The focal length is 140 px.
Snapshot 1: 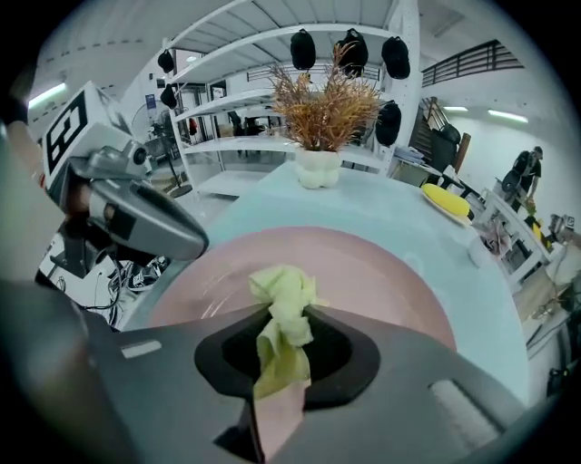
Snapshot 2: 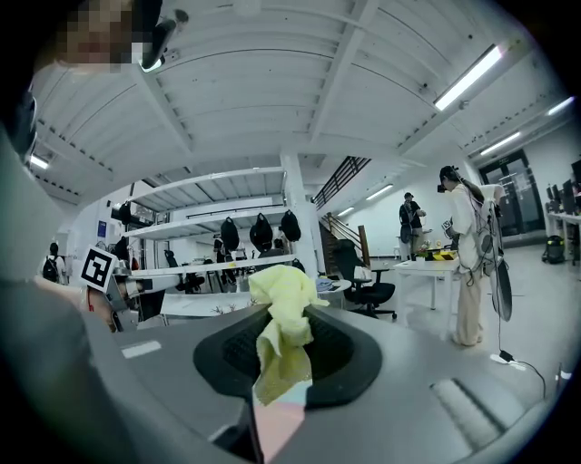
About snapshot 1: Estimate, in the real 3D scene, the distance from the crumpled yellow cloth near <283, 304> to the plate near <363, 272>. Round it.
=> 9 centimetres
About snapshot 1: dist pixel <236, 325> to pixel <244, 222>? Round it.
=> 17 centimetres
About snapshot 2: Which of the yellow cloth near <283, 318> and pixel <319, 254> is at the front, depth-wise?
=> the yellow cloth near <283, 318>
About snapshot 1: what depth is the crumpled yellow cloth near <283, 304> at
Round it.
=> 9 centimetres
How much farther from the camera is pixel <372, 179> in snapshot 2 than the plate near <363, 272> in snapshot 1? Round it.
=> 388 centimetres
